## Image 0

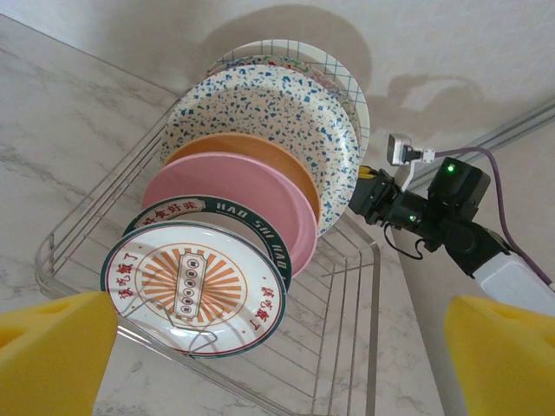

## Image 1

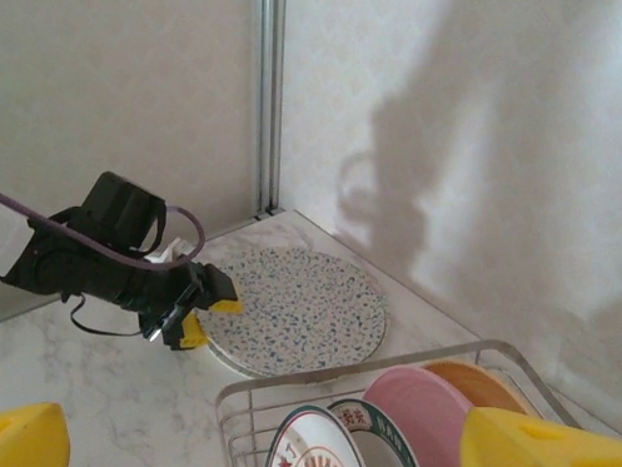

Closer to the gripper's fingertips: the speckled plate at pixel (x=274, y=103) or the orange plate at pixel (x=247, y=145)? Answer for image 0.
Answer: The orange plate
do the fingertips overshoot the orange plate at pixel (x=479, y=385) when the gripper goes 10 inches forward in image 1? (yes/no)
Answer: Yes
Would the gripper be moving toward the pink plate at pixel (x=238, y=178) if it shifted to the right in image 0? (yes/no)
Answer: No
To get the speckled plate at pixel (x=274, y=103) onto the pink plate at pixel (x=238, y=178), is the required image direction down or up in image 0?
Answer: Down
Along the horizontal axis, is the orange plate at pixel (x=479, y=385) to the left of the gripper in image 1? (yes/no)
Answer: No
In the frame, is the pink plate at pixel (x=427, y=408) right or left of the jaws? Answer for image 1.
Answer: Right
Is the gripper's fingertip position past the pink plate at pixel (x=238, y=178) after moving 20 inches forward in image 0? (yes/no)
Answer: Yes
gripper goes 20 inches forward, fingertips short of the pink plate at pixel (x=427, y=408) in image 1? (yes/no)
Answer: No
